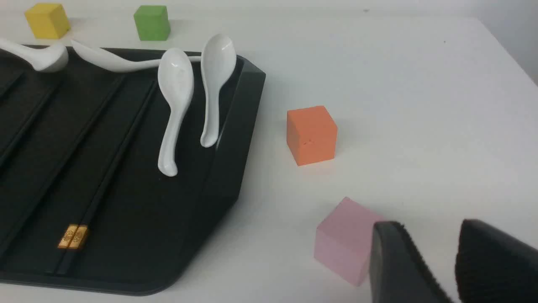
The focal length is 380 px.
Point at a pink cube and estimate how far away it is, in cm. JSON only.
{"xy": [342, 240], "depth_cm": 23.1}
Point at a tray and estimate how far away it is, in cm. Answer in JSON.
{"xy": [226, 139], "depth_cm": 32.0}
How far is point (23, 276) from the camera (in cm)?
23.7
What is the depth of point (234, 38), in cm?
52.4
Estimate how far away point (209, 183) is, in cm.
28.3
